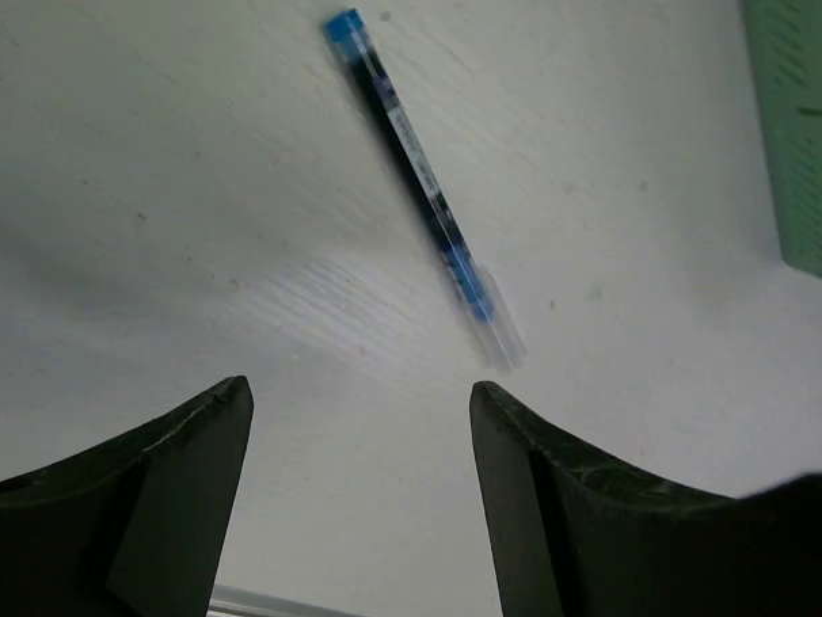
- After the pen at 486,311 and the blue cap at 347,33 trade places, the blue cap at 347,33 ends up on which side of where it started in the image, left or right?
- right
- Suppose the blue cap at 347,33 is pushed on its right side, camera view. Does it slide toward the pen at 486,311?
- no
